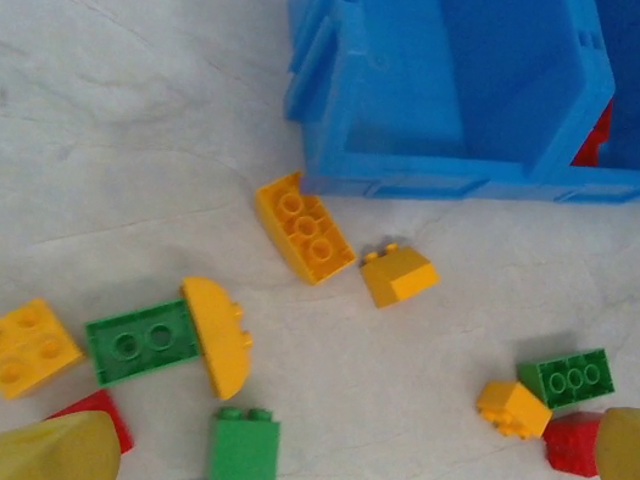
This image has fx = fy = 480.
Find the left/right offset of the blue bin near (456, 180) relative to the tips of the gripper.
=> Roughly 64 mm right.
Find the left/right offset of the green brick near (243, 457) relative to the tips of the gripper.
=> Roughly 52 mm left.
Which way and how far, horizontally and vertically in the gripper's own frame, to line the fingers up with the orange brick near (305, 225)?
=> The gripper should go 28 mm left and 37 mm down.
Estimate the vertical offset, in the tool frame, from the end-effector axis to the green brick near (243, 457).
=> 115 mm down.
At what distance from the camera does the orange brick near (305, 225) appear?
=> Around 283 mm.
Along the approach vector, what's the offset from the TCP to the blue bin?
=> The blue bin is 215 mm ahead.
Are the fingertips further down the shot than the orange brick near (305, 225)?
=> Yes.
